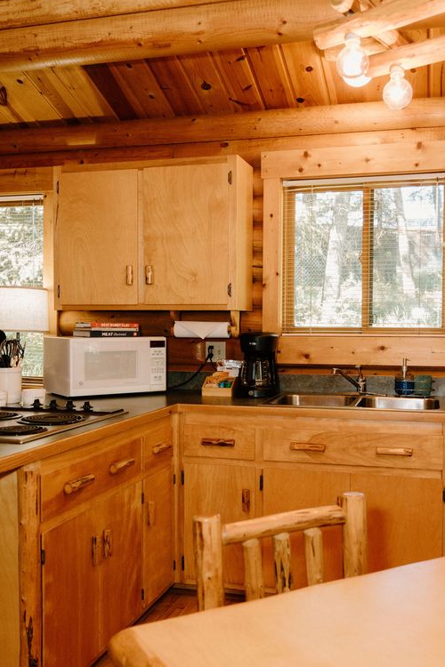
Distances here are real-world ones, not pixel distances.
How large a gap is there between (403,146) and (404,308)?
31.4 inches

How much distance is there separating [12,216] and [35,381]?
1.01 metres

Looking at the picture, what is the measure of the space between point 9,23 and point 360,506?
2764 millimetres

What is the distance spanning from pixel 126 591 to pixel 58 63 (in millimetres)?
2334

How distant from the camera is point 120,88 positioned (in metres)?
3.57

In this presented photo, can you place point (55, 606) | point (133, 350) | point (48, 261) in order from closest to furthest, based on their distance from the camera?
point (55, 606) < point (133, 350) < point (48, 261)

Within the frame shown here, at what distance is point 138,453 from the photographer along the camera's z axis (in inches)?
103

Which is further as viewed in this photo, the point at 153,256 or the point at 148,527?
the point at 153,256

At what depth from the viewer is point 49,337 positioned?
324cm

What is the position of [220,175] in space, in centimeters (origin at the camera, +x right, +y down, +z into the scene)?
(-1, -76, 323)

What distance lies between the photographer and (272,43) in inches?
110

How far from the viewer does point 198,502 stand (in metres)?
2.93

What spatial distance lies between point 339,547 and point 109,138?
251cm

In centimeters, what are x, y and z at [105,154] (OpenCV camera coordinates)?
(-66, -101, 381)

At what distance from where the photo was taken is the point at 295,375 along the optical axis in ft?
11.2

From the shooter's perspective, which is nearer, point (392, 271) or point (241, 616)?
point (241, 616)

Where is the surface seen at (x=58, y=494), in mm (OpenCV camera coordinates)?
(-502, 492, 2035)

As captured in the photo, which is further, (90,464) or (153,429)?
(153,429)

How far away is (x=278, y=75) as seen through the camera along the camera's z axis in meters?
3.31

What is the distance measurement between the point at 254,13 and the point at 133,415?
171 cm

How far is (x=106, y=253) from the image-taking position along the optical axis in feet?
11.2

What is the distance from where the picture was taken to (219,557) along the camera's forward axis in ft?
3.94

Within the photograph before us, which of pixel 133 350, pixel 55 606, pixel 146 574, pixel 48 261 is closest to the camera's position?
pixel 55 606
